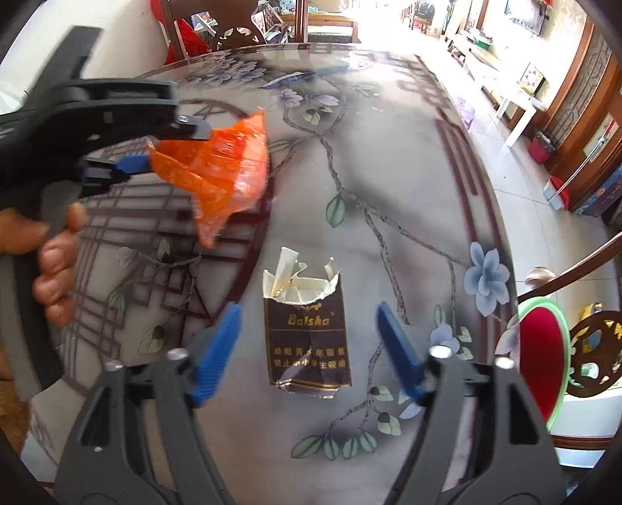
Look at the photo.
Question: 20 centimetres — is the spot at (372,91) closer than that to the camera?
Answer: No

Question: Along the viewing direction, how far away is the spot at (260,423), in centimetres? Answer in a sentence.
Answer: From where the picture was taken, the spot at (260,423) is about 13.0 centimetres away.

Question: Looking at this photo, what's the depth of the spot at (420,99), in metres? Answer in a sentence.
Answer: The spot at (420,99) lies at roughly 0.276 metres from the camera.

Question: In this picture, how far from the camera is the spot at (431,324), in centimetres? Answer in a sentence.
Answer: The estimated depth of the spot at (431,324) from the camera is 15.5 centimetres.

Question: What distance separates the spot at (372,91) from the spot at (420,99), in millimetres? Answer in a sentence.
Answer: Measured in 3D, the distance from the spot at (372,91) to the spot at (420,99) is 74 millimetres.

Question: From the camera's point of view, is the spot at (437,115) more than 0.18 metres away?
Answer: Yes

